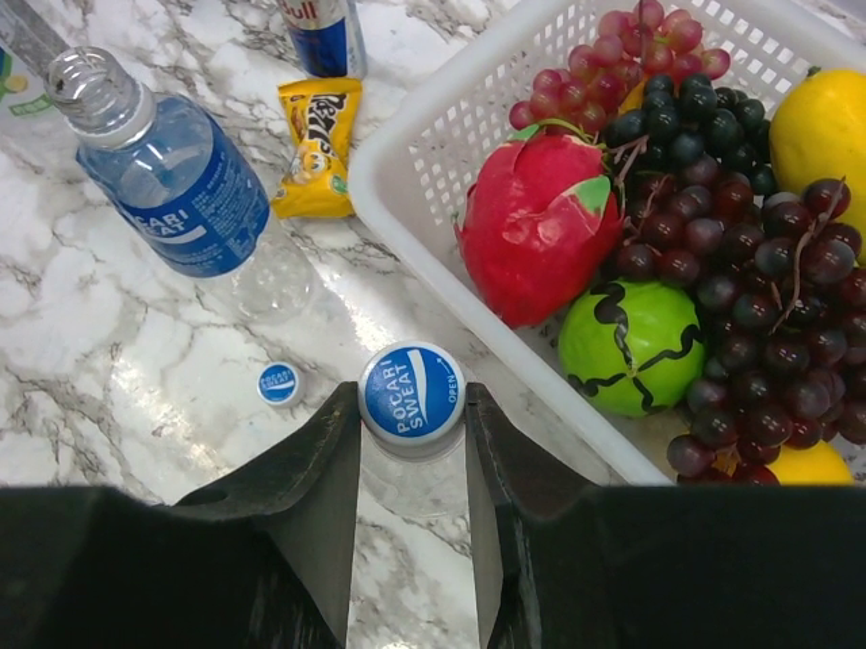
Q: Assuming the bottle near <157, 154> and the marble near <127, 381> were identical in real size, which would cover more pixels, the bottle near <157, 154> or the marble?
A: The bottle.
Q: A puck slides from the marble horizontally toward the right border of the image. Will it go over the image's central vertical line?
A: Yes.
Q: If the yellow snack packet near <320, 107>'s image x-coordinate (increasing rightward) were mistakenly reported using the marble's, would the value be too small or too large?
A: Too small.
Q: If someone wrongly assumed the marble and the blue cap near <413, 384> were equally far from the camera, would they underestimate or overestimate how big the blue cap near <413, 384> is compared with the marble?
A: Overestimate.
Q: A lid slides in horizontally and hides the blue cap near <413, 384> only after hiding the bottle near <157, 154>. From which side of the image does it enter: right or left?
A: Left.
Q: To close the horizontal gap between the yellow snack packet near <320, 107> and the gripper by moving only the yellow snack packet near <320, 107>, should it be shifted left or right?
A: Right.
